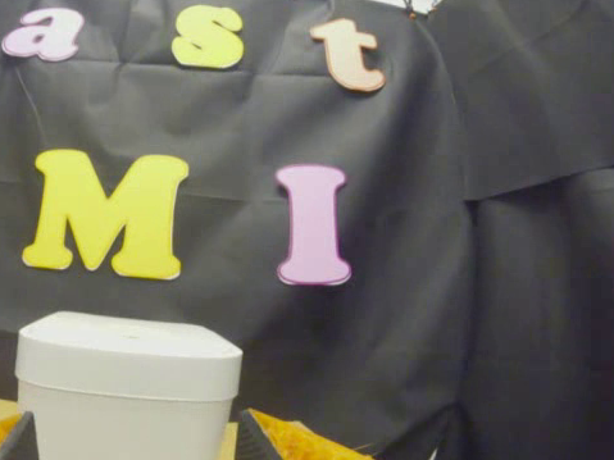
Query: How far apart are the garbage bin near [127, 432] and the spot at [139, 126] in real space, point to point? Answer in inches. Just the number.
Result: 31.6
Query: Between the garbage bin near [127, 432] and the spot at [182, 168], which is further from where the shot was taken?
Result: spot at [182, 168]
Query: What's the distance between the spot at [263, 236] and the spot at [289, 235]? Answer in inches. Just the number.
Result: 2.3
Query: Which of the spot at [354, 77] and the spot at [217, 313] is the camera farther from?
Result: spot at [354, 77]
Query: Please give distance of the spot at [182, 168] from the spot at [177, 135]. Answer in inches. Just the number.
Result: 4.0
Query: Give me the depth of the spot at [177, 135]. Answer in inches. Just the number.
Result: 35.5
